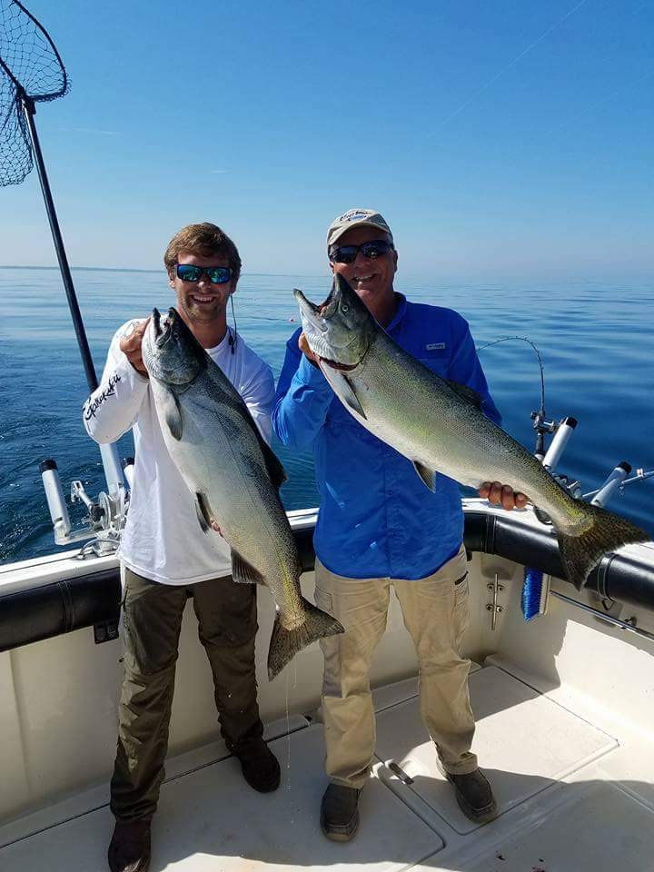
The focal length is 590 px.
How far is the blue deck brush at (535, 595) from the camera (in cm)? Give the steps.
Edge pixels: (533, 569), (527, 622)
Physical size across the view ≈ 35.1 cm
Apparent size = sqrt((533 - 527)^2 + (622 - 569)^2) = 53 px
Distance = focal length * physical size / apparent size = 590 * 35.1 / 53 = 390.7 cm
